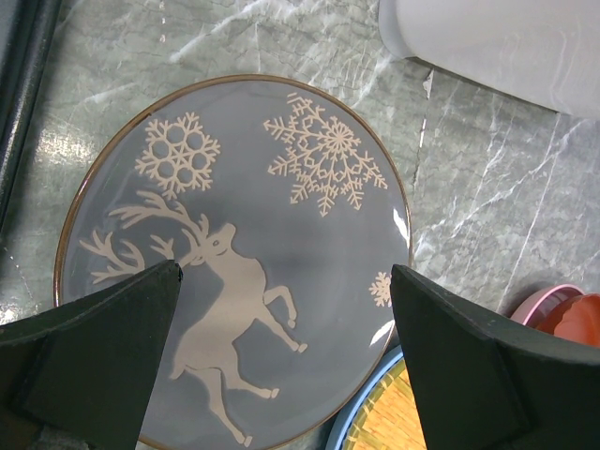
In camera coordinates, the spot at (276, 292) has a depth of 22.6 cm.
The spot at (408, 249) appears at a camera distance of 26.3 cm.
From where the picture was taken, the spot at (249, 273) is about 21.6 cm away.
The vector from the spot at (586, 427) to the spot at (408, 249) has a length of 21.4 cm.
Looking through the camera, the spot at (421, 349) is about 11.1 cm away.
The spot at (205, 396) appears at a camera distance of 20.3 cm.
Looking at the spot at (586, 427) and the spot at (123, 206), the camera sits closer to the spot at (586, 427).
